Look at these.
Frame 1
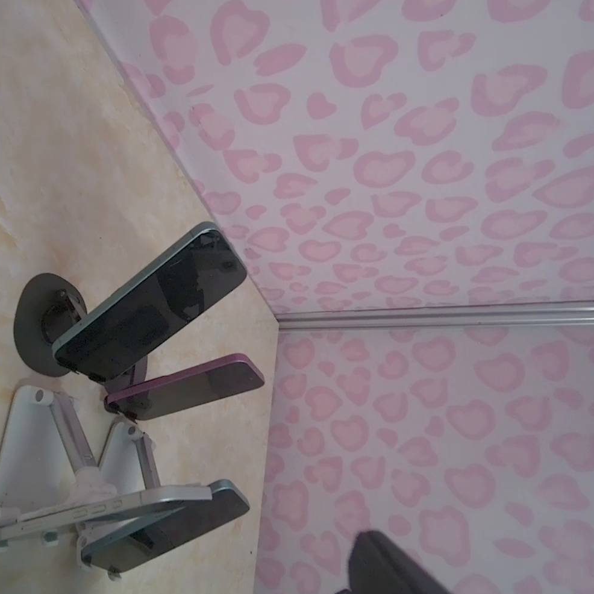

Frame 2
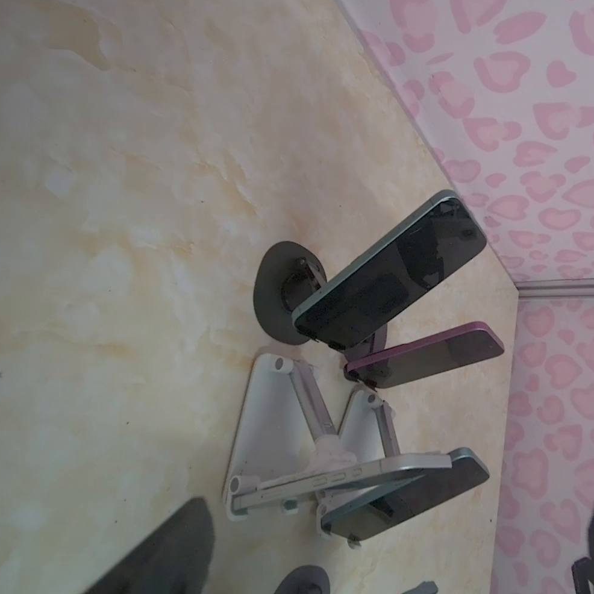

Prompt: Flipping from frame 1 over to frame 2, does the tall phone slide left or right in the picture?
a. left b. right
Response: b

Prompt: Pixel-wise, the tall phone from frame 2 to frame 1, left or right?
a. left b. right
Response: a

